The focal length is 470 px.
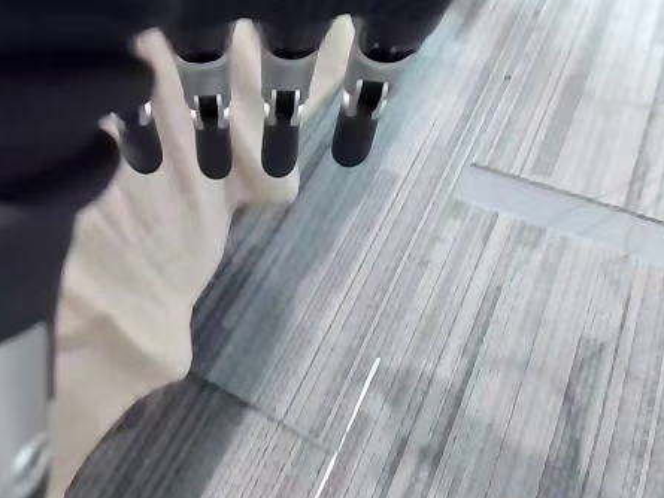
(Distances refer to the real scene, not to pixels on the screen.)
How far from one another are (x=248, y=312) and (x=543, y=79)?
63.6cm

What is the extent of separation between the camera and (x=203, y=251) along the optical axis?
42.6cm

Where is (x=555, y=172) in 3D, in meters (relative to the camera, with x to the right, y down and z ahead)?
(0.330, -0.114, 0.754)

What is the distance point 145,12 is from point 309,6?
0.030 m

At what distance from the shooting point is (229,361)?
598mm

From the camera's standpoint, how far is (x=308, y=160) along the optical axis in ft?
2.526

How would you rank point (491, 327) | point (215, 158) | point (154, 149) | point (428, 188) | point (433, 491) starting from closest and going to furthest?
1. point (154, 149)
2. point (215, 158)
3. point (433, 491)
4. point (491, 327)
5. point (428, 188)

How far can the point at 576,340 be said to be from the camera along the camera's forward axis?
2.037ft

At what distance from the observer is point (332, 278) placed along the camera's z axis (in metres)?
0.660

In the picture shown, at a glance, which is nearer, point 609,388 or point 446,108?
point 609,388

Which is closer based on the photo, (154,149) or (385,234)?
(154,149)

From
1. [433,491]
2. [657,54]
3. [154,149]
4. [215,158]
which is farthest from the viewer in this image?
[657,54]

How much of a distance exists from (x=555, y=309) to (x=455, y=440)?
21.9 cm

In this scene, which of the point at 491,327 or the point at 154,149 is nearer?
the point at 154,149

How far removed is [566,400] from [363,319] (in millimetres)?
250

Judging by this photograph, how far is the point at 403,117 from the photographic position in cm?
81.3

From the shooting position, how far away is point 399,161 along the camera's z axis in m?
0.765

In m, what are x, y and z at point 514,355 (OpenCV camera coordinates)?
(0.222, 0.133, 0.608)

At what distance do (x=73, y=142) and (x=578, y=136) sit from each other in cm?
85.2

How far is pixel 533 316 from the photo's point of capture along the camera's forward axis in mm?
635

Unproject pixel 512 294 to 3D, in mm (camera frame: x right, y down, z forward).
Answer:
(235, 61, 650)

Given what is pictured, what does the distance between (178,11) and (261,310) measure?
0.585 meters

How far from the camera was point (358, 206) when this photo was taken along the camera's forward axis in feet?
2.366
